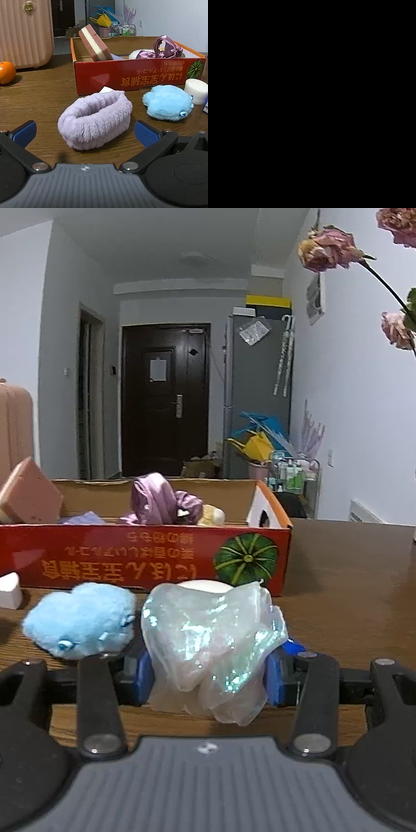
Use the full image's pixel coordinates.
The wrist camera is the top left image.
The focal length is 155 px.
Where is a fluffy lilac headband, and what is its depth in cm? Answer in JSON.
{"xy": [95, 121], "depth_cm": 16.8}
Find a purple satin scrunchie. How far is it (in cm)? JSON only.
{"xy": [165, 48], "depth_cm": 29.0}
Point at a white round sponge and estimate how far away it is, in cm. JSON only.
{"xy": [197, 88], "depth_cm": 24.9}
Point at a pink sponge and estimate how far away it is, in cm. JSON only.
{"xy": [95, 44], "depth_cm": 27.5}
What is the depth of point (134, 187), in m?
0.04
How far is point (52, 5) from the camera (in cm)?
416.8
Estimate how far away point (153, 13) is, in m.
1.40
